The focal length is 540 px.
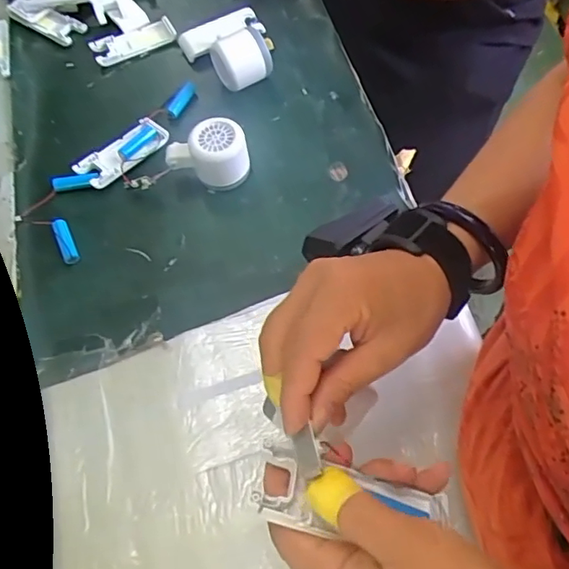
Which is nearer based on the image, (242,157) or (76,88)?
(242,157)

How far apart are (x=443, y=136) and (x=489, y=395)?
0.66 metres

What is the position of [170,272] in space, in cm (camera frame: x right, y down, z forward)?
(-11.3, -1.2, 53.6)

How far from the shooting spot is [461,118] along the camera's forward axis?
913 mm

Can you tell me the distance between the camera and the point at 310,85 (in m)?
0.63

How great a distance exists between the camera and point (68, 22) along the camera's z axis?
69.4 cm

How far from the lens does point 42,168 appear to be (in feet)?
1.97

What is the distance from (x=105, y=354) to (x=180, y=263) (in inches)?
4.41

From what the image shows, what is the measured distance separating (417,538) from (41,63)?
0.67m

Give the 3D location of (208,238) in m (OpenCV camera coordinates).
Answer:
(-0.077, -0.047, 0.550)

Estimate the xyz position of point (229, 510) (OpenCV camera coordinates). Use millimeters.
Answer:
(-42, 173, 421)

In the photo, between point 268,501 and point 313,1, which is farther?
point 313,1

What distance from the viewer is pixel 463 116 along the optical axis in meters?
0.91

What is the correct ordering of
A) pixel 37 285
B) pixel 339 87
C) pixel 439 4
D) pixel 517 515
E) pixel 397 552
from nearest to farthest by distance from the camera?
1. pixel 397 552
2. pixel 517 515
3. pixel 37 285
4. pixel 339 87
5. pixel 439 4

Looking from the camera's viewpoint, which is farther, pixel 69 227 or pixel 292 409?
pixel 69 227

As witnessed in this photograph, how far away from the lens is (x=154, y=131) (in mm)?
603

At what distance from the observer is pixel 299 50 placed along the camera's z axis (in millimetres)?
664

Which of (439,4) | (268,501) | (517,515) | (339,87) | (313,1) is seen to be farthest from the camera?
(439,4)

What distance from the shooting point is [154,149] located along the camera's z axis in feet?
1.98

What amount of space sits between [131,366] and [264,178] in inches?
9.41

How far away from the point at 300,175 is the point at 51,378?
31.6 cm

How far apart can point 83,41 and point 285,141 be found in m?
0.31

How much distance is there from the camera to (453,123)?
0.91 meters
